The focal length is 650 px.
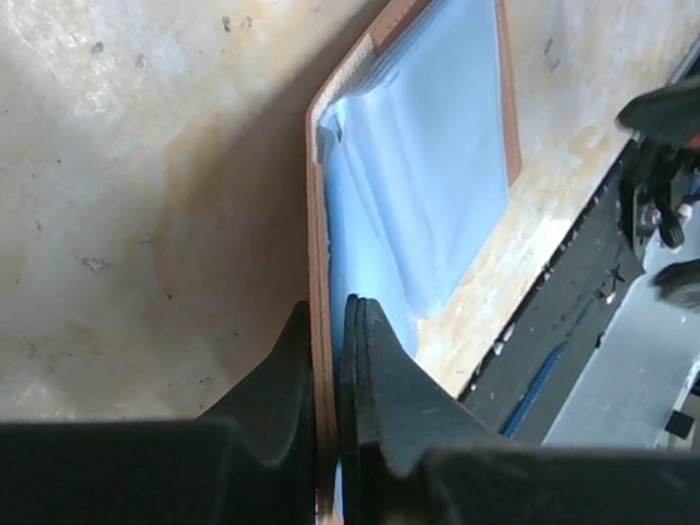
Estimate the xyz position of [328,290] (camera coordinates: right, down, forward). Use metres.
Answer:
(-0.004, 0.005, 0.125)

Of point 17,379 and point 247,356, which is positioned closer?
point 17,379

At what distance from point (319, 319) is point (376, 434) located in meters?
0.04

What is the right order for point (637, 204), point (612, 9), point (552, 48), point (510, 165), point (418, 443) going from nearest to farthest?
1. point (418, 443)
2. point (510, 165)
3. point (552, 48)
4. point (612, 9)
5. point (637, 204)

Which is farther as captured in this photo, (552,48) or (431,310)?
(552,48)

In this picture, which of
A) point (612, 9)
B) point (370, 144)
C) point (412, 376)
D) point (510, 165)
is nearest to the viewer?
point (412, 376)

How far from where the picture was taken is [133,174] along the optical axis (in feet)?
0.40

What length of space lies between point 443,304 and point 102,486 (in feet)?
0.58

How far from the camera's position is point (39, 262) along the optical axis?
0.375 ft

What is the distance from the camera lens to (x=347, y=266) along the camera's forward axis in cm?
14.1

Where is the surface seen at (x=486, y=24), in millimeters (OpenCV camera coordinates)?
(38, -67, 178)

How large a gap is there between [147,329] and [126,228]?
2.5cm

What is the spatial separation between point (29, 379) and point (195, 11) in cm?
7.6

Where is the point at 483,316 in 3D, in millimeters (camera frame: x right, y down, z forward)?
(57, 23, 276)

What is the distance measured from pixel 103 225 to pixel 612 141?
0.930ft

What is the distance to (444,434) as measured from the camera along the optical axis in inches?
3.22

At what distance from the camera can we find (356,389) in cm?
10.2

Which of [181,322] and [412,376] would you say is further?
[181,322]

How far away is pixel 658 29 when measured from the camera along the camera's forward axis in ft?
1.08

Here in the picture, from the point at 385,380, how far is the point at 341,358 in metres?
0.01

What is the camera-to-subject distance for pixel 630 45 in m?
0.31

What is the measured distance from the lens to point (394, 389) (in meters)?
0.10

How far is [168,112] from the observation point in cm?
12.4
